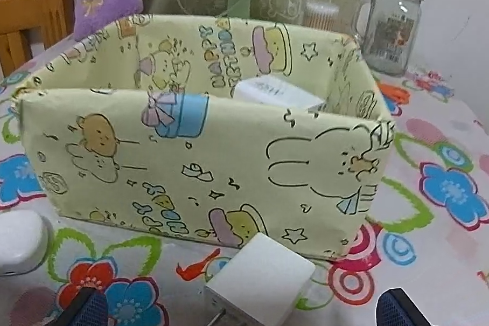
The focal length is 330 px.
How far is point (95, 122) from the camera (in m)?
0.138
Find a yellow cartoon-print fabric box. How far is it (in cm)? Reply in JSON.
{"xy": [137, 136], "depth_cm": 14.2}
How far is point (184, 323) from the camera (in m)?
0.162
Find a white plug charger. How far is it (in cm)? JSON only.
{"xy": [257, 289], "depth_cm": 15.4}
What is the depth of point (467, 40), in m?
0.491
